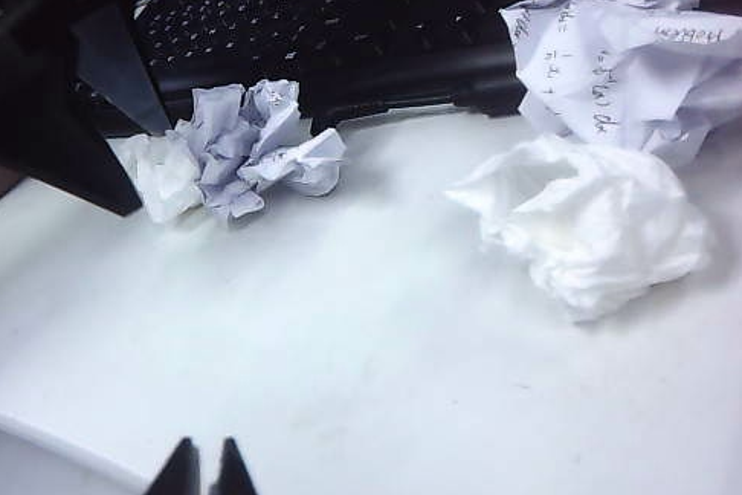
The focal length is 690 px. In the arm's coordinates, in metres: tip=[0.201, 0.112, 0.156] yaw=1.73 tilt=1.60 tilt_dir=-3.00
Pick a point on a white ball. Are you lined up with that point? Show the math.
White ball: at (164, 174)
Where the gripper would land, going straight down: below the picture
Error right in the picture ≈ -0.073 m
Error up in the picture ≈ 0.204 m
Picture right, in the arm's axes = (cos(yaw), sin(yaw)) = (cos(1.73), sin(1.73)) = (-0.159, 0.987)
Picture up, in the arm's axes = (-sin(yaw), cos(yaw)) = (-0.987, -0.159)
Move = error right × picture right + error up × picture up = -0.073 × (-0.159, 0.987) + 0.204 × (-0.987, -0.159) = (-0.190, -0.104) m
New position = tip + move = (0.201, 0.112) + (-0.190, -0.104) = (0.011, 0.008) m
Length of the move = √((-0.190)² + (-0.104)²) = 0.217 m
Lined up (within 0.02 m)? 0.217 ≥ 0.02, so no
